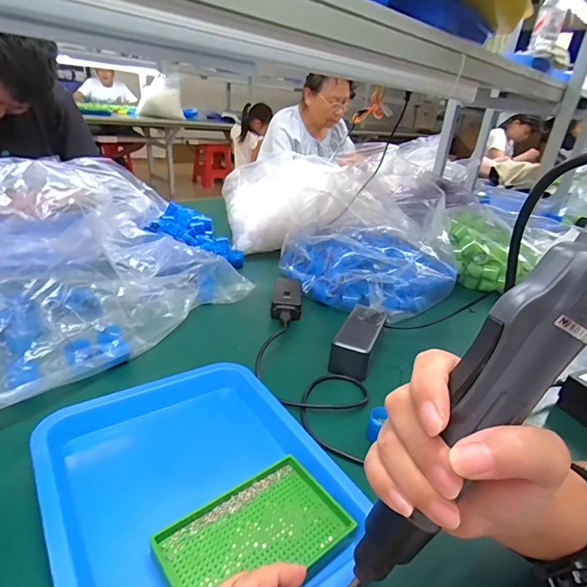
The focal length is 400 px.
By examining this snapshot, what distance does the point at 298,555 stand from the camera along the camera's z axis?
0.980ft

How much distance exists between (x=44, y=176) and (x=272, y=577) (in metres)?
0.60

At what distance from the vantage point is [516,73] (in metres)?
0.90

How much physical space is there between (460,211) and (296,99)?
1.08 m

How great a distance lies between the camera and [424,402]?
177 millimetres

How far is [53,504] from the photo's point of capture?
12.40 inches

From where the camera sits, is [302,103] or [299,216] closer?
[299,216]

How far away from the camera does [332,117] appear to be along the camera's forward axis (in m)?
1.66

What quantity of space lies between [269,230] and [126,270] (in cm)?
35.9

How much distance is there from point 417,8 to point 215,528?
737 millimetres

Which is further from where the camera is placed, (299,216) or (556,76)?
(556,76)

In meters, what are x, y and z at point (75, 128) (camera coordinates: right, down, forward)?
(-0.571, -0.433, 1.095)

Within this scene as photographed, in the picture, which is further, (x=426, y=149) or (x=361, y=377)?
(x=426, y=149)

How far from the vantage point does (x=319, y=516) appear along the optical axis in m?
0.33

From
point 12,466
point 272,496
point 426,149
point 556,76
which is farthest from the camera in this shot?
point 426,149

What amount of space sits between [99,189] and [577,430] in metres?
0.77

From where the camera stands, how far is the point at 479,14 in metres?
0.71

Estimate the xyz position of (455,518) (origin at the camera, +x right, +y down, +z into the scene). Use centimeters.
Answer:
(7.4, 10.3, 17.4)

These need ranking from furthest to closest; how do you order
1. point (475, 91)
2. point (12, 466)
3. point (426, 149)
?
point (426, 149) > point (475, 91) > point (12, 466)

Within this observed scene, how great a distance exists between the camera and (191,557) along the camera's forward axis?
0.29 meters

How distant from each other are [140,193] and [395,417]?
2.318 feet

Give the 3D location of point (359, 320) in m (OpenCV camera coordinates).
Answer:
(0.099, 0.041, 0.582)

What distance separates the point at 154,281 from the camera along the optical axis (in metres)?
0.62
